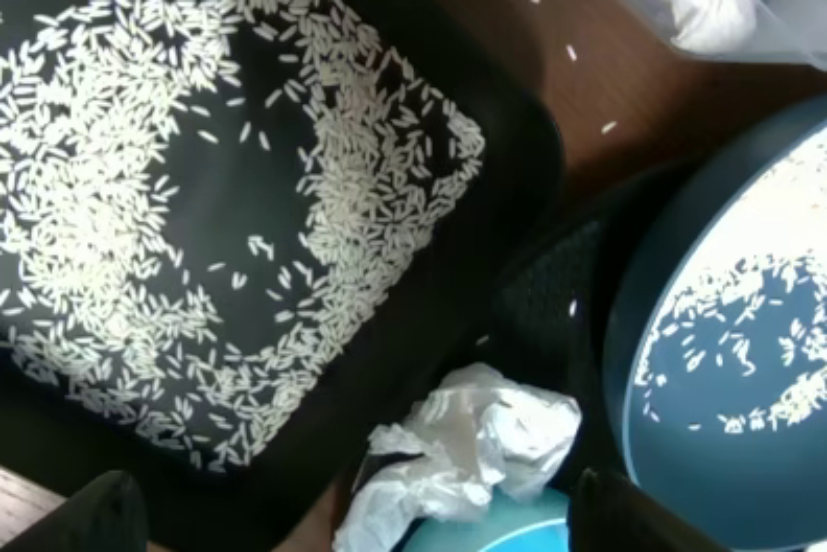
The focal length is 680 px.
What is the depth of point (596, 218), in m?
0.258
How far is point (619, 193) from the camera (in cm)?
25.8
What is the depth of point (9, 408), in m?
0.222
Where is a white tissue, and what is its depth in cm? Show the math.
Position in the image: (491, 429)
Endpoints: (353, 500), (571, 397)
Size in pixels = √((571 - 353)² + (500 - 397)²) = 241 px
Real size ≈ 9.1 cm
Distance = focal length × real size / size in pixels = 680 × 9.1 / 241 = 25.7 cm
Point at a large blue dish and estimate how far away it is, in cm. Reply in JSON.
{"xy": [775, 490], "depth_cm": 30.5}
